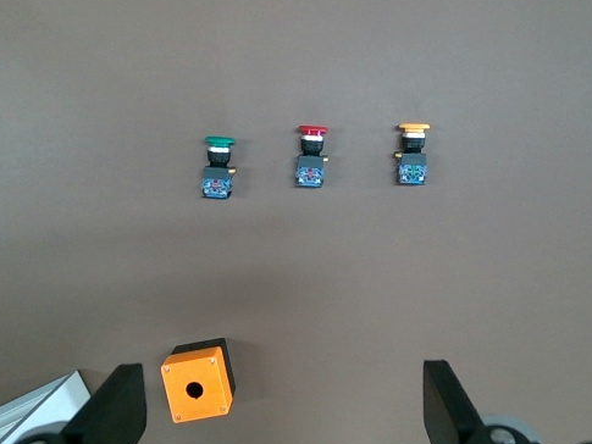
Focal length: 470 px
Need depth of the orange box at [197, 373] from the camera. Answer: 59.6 cm.
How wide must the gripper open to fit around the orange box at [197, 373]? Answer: 8.6 cm.
